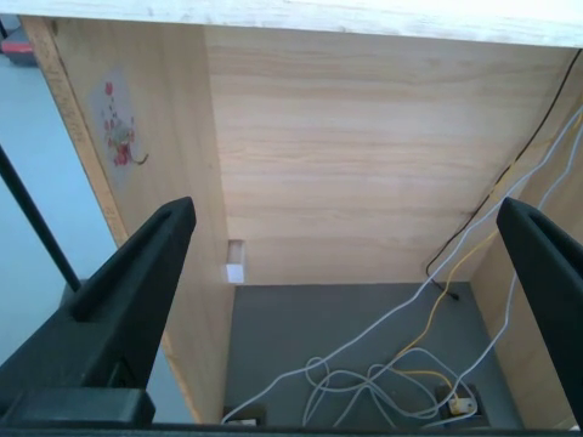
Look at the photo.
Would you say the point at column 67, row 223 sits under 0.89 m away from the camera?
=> no
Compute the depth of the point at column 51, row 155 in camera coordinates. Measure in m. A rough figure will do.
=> about 1.68 m
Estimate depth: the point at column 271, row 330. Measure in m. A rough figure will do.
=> about 1.08 m
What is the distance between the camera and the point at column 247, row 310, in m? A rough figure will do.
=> about 1.12 m
